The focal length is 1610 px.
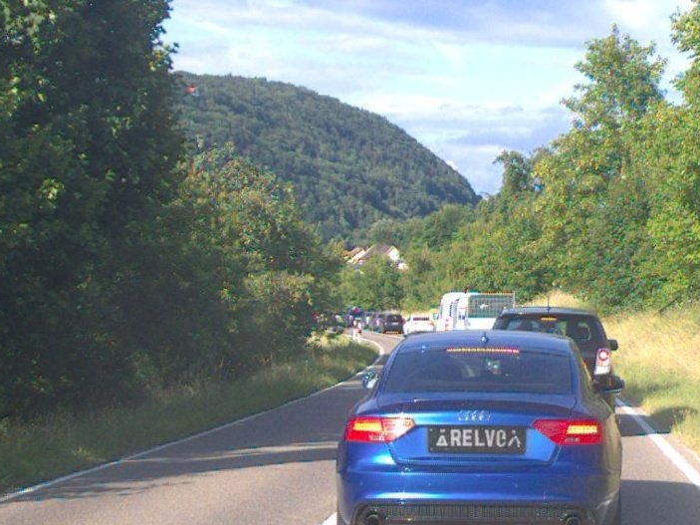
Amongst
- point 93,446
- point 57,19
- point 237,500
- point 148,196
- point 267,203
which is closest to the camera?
point 237,500

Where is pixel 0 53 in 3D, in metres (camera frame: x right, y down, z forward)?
(-4.06, -2.34, 19.85)

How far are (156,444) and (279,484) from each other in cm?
508

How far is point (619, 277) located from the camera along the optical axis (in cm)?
7196

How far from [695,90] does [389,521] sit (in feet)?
127

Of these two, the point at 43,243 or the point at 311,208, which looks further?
the point at 311,208

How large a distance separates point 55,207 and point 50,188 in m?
0.19

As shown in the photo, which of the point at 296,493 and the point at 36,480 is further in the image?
the point at 36,480

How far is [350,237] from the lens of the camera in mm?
55301

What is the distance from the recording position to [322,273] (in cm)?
4792

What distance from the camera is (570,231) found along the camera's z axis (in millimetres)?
77748

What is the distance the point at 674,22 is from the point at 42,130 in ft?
102

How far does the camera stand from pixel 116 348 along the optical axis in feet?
87.8

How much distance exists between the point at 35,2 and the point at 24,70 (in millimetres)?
832

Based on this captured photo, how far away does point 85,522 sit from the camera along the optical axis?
11839 mm

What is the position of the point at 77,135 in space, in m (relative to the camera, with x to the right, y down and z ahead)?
(-3.07, -1.37, 19.14)

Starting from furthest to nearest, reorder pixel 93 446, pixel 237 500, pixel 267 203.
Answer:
pixel 267 203, pixel 93 446, pixel 237 500

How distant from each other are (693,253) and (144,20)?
31593mm

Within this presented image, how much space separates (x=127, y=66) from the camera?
20.2m

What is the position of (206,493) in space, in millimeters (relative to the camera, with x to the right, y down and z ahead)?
(-1172, 1832, 13605)

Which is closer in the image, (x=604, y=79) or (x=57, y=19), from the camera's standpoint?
(x=57, y=19)

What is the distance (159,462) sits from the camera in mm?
16748

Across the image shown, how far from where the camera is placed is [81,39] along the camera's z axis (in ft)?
63.0
